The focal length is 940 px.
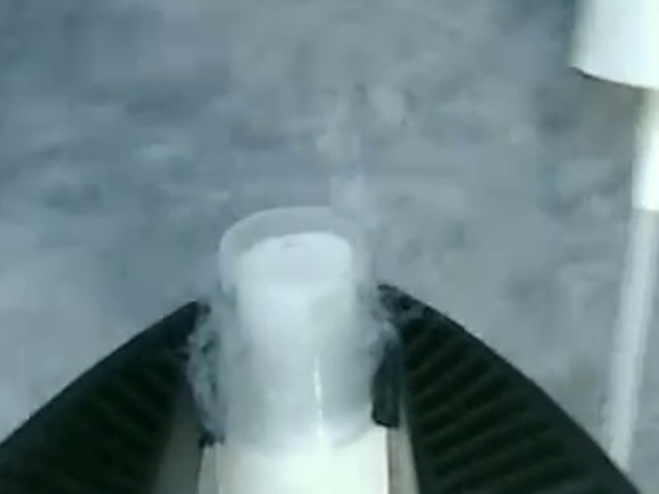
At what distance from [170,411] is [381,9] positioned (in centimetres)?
5.9

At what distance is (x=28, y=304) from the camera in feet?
0.479

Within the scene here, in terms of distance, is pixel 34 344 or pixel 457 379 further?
pixel 34 344

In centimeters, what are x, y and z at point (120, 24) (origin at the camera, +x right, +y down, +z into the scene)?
(-2.9, -3.0, 12.6)

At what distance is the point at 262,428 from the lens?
0.413 feet

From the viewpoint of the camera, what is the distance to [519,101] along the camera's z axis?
0.131 m

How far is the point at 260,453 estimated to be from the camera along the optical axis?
5.02 inches

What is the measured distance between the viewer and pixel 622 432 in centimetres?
15.5

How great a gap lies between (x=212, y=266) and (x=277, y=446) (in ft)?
0.099

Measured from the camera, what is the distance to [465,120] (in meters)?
0.132

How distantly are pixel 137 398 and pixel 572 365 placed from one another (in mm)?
71

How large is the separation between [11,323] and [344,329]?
0.186ft

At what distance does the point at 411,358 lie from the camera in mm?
118

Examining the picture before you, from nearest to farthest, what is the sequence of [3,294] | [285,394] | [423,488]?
[423,488]
[285,394]
[3,294]

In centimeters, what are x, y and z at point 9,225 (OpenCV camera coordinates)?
(-4.8, -0.3, 14.0)

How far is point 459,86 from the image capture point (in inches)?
5.12

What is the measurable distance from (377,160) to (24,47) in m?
0.052

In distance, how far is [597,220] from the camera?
139 mm

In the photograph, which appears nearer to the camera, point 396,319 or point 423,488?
point 423,488

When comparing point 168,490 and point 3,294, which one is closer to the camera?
point 168,490

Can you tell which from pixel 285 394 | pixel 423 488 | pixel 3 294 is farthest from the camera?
pixel 3 294

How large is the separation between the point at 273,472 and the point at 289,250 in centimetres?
3.0

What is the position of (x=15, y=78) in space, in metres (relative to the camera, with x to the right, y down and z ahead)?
(-0.044, -0.024, 0.130)
